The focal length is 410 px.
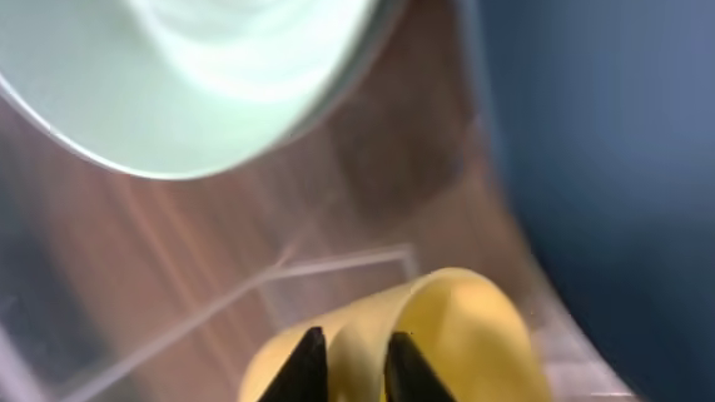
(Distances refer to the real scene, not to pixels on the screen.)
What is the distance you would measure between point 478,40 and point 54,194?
0.239 m

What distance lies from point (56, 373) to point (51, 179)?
17.3cm

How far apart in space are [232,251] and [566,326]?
0.145 meters

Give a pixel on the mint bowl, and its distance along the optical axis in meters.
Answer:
(222,61), 0.139 meters

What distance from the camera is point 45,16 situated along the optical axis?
123 millimetres

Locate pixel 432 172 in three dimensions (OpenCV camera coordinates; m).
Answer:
(0.026, -0.010, 0.143)

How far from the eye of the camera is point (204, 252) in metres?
0.201

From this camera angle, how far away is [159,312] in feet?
0.764

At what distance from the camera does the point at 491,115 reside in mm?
126

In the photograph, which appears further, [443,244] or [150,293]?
[150,293]

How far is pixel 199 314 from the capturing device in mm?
220

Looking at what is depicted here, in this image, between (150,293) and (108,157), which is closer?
(108,157)

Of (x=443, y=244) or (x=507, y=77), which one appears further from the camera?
(x=443, y=244)

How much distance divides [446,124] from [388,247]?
0.176 ft

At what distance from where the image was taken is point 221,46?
0.138 metres

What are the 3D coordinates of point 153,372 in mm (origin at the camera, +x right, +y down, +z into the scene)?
(-129, 108, 259)

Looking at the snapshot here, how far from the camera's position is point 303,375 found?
69 mm

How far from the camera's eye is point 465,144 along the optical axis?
13.5 centimetres
